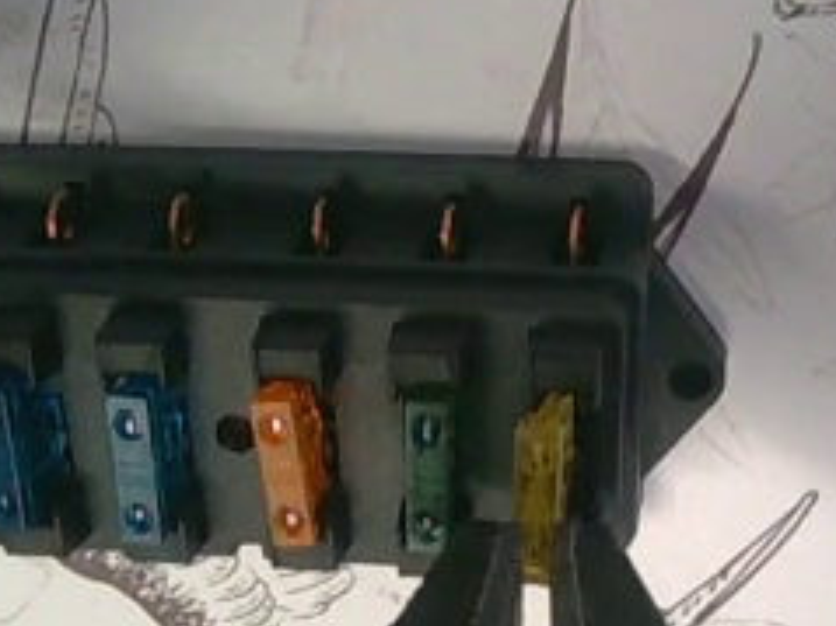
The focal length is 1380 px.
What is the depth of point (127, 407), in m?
0.154
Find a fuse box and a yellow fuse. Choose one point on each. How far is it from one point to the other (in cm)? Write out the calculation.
Fuse box: at (260, 326), depth ≈ 15.3 cm
Yellow fuse: at (543, 484), depth ≈ 14.9 cm
Difference across the image ≈ 3.6 cm
Depth difference = 15.3 − 14.9 = 0.4 cm
Total distance = √(difference across the image² + depth difference²) = √(3.6² + 0.4²) = 3.6 cm
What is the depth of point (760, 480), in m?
0.189
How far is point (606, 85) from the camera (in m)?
0.167
